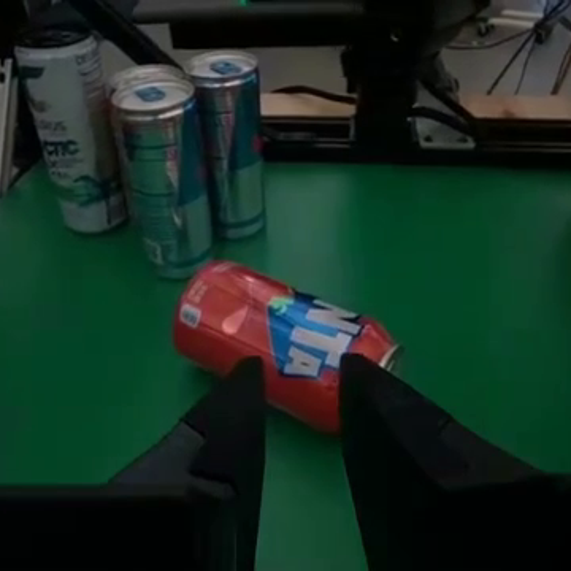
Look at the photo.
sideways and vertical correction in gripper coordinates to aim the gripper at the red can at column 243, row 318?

The sideways and vertical offset from the gripper's axis to the red can at column 243, row 318 is 1.0 cm left and 5.5 cm down.

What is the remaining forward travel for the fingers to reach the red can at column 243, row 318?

15.4 cm in the pointing direction.

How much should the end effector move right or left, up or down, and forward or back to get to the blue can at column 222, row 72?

Move the gripper 2.4 cm left, 7.1 cm up and 28.6 cm forward.

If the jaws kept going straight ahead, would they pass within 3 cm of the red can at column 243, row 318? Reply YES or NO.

NO

